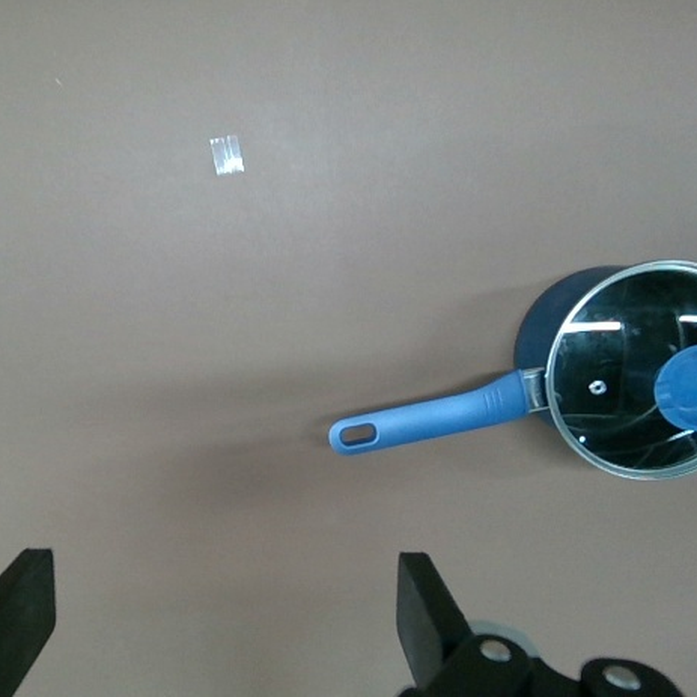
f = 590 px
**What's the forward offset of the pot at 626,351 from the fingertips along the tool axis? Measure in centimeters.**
28.1 cm

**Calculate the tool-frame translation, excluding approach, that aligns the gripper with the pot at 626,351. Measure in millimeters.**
285 mm right; 31 mm up

